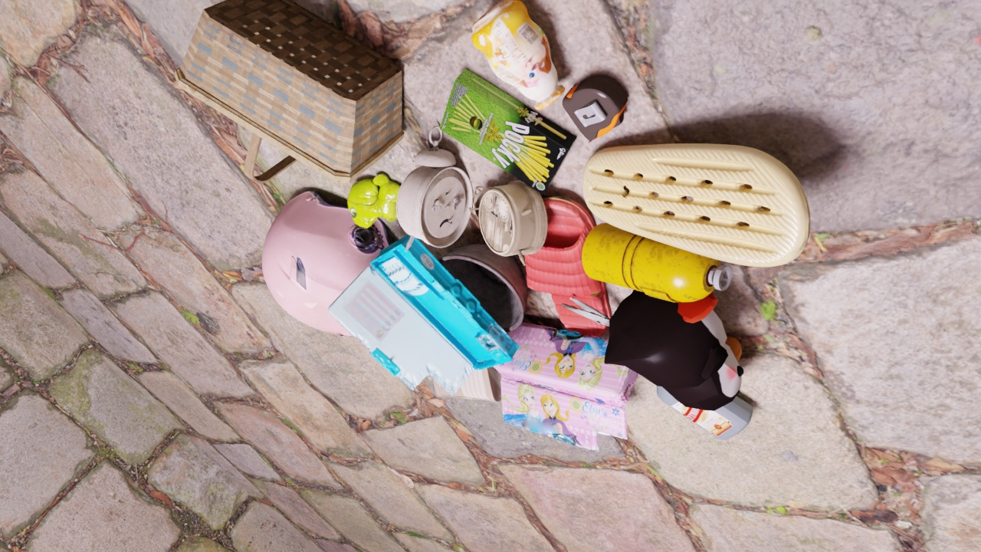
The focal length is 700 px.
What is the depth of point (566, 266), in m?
0.885
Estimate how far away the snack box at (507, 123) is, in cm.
81.2
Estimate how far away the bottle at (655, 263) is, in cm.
78.2
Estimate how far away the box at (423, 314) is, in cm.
99.4
